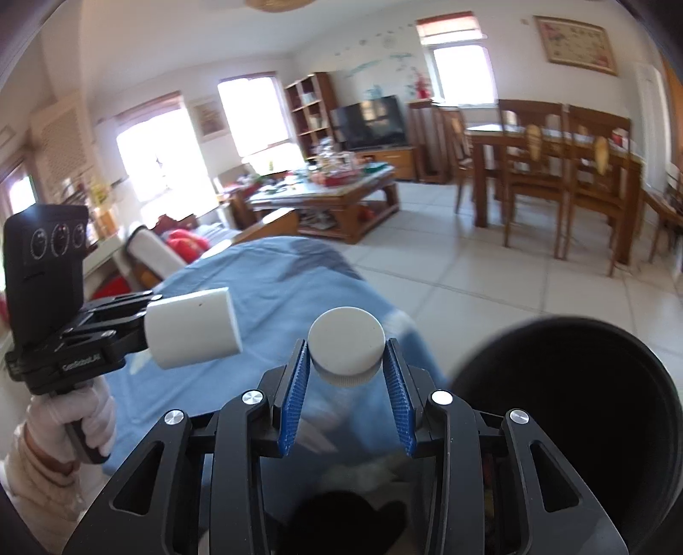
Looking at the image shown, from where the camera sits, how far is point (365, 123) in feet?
11.248

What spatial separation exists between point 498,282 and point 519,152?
39.20 inches

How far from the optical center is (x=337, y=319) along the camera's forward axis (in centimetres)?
12.6

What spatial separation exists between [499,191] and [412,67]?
2260 mm

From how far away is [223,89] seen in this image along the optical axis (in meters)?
3.070

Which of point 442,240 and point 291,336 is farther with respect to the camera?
point 442,240

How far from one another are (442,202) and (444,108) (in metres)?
1.004

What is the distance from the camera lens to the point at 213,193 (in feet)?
11.414

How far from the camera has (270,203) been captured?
257.6 centimetres

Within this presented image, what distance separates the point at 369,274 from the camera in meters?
1.749

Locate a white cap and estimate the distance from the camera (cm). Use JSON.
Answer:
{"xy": [347, 347], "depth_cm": 11.7}

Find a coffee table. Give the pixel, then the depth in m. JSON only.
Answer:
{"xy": [333, 192], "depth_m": 2.003}

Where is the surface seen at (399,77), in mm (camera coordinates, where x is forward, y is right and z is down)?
(2892, 822, -3015)

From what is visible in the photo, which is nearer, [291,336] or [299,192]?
[291,336]

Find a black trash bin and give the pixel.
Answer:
(576, 410)

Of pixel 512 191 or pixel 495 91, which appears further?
pixel 495 91

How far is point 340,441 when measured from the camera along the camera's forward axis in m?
0.214

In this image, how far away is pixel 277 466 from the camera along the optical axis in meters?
0.190

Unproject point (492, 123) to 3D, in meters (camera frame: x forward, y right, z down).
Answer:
(2.531, 1.939, -2.102)

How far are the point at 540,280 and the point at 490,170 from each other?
100.7cm
